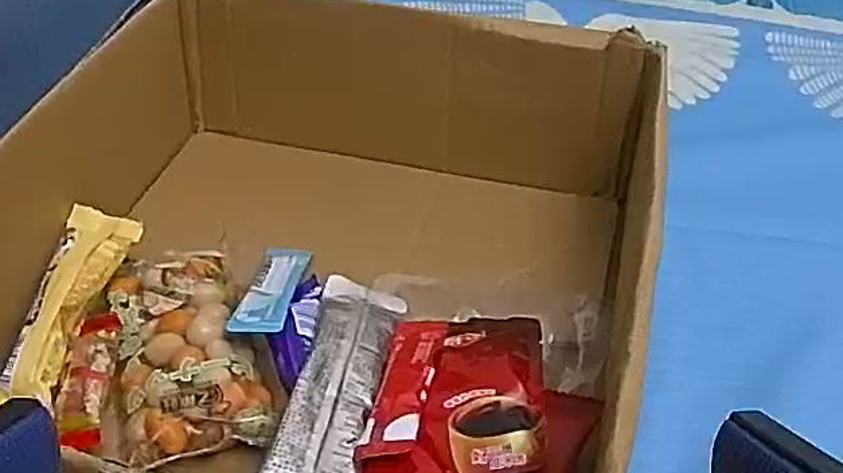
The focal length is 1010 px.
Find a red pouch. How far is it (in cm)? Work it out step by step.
Position in the image: (482, 413)
Edges: (426, 400), (543, 400)
Size in pixels = 543 − 426 = 117 px
Actual size ≈ 4.7 cm
Depth = focal length × actual size / size in pixels = 1010 × 4.7 / 117 = 40.6 cm
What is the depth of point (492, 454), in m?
0.367
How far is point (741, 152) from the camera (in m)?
0.641
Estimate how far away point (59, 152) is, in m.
0.469
